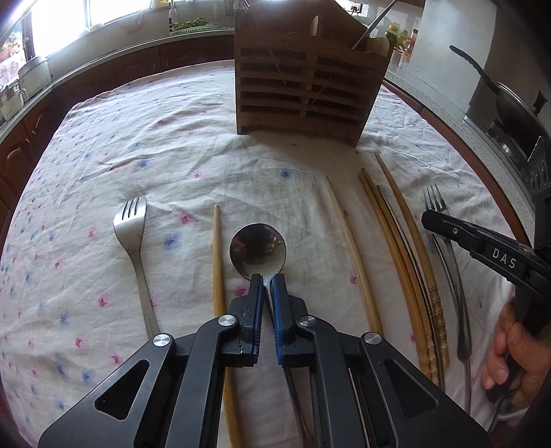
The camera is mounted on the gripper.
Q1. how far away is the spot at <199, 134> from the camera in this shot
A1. 0.209 metres

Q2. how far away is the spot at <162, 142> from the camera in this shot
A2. 0.199 metres

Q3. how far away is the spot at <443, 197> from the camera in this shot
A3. 0.197 metres

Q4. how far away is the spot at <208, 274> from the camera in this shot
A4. 0.128 metres

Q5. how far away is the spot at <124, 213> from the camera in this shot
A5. 0.136 metres

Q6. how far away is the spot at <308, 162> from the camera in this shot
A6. 0.196 metres

